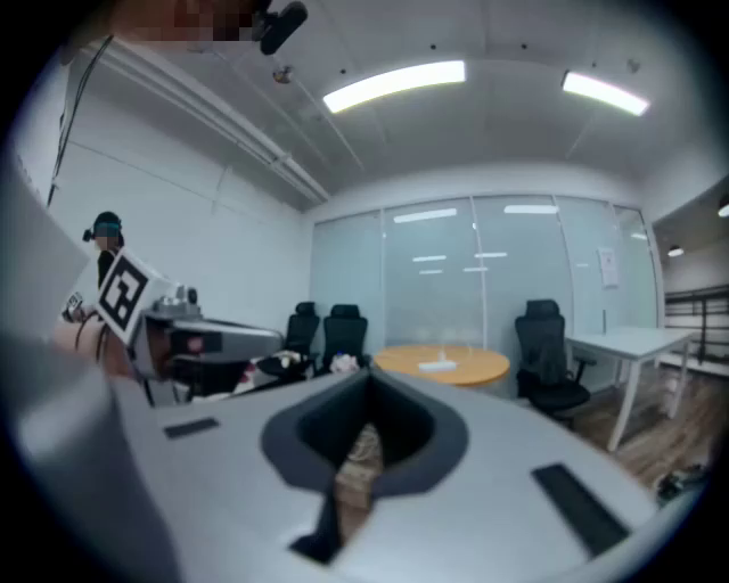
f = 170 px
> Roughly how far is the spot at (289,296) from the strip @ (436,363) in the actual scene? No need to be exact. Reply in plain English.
About 7 ft apart.
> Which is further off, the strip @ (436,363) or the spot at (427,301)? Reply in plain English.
It's the spot at (427,301).
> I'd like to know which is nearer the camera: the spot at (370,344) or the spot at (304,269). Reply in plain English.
The spot at (370,344) is nearer.
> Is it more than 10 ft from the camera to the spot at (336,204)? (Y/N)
N.
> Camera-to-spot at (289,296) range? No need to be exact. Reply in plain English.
7 ft or so.
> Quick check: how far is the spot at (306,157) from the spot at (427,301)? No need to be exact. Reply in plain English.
Estimated: 10 ft.
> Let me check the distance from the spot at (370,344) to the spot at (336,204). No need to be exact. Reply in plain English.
The distance is about 6 ft.
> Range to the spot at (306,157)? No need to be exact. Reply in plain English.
Roughly 8 ft.
